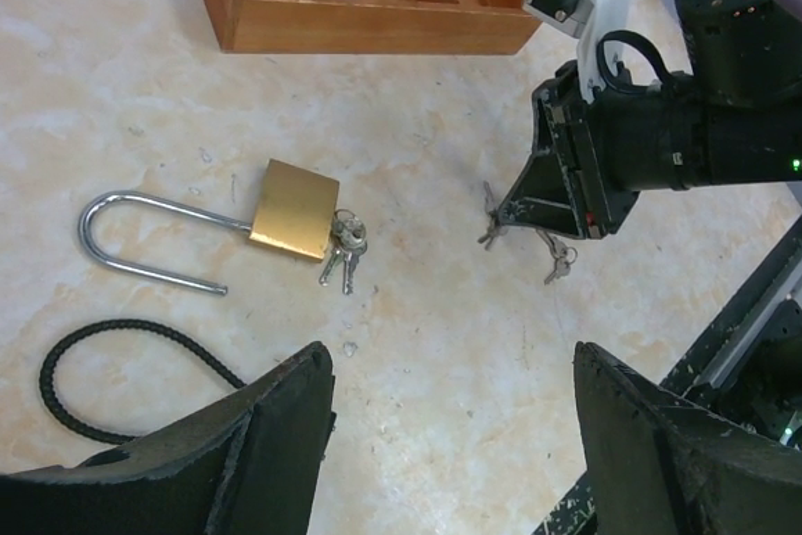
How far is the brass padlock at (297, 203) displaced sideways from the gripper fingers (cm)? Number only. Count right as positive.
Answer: -9.5
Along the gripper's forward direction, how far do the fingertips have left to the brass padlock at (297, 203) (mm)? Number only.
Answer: 166
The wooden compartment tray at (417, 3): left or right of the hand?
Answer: left
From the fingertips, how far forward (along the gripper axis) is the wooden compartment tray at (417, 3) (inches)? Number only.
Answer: 12.6
